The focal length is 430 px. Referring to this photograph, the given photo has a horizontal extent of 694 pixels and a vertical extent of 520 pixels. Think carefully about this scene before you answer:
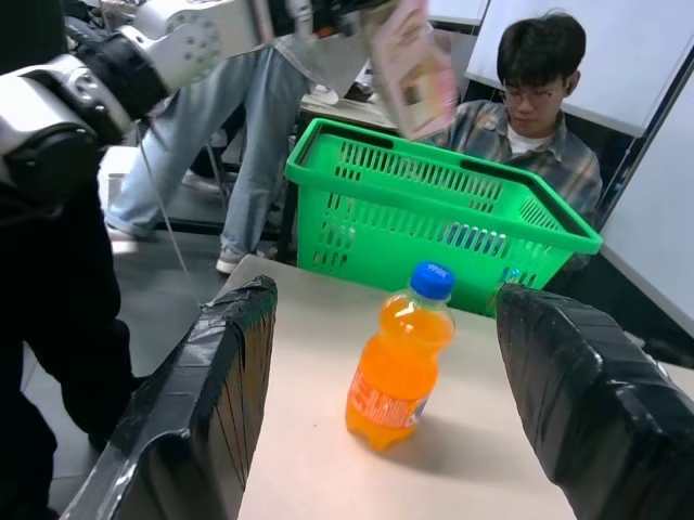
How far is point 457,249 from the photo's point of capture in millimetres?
542

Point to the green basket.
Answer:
[434, 206]

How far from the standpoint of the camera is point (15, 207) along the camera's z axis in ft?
0.912

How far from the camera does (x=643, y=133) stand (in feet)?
3.365

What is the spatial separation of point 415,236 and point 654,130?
838 mm

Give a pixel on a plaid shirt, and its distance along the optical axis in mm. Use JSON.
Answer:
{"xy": [566, 169], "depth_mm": 1070}

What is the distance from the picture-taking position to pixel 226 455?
2.57 inches

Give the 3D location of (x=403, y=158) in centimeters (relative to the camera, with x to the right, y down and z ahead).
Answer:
(10.9, -17.8, 74.9)

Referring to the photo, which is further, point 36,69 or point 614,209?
point 614,209

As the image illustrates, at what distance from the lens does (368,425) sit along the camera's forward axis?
1.062 feet

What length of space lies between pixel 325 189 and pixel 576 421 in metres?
0.468

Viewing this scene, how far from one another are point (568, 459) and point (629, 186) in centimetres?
119.1

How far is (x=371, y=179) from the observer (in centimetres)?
75.9

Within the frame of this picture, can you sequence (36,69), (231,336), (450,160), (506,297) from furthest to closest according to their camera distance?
(450,160)
(36,69)
(506,297)
(231,336)

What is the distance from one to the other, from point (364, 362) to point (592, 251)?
358 mm

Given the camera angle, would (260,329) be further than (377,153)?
No

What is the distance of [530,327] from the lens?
0.276 ft

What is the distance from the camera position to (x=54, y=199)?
0.279m

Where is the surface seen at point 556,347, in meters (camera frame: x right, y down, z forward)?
(0.037, 0.015, 0.073)
